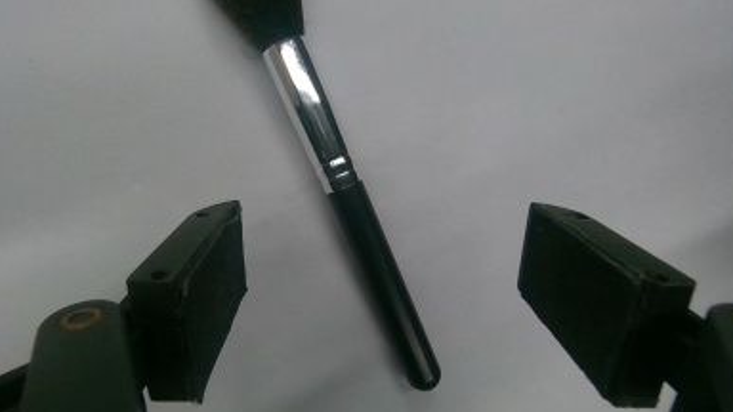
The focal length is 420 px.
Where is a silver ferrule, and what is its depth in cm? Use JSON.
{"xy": [287, 58], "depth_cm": 12.2}
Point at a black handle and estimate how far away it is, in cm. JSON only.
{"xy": [352, 203], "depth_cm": 12.8}
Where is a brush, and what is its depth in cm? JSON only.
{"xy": [266, 16], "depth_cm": 11.8}
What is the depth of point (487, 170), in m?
0.153
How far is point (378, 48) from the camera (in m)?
0.140
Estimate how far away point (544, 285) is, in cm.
9.1
